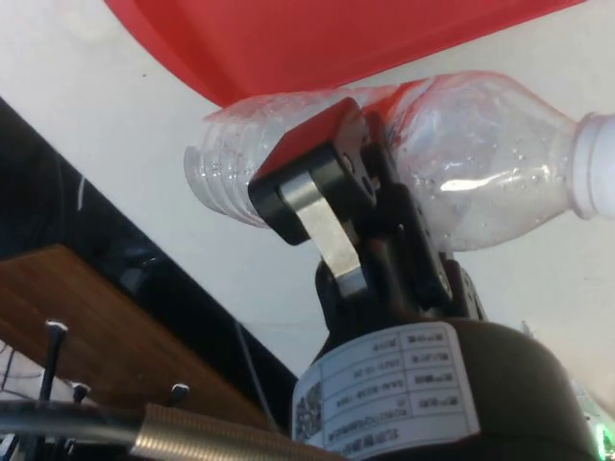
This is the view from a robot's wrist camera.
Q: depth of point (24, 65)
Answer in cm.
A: 54.9 cm
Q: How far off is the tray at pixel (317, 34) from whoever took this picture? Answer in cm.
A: 46.0 cm
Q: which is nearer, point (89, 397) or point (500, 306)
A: Point (500, 306)
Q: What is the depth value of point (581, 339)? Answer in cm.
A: 70.5 cm
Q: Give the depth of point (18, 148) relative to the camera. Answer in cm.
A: 109.3 cm
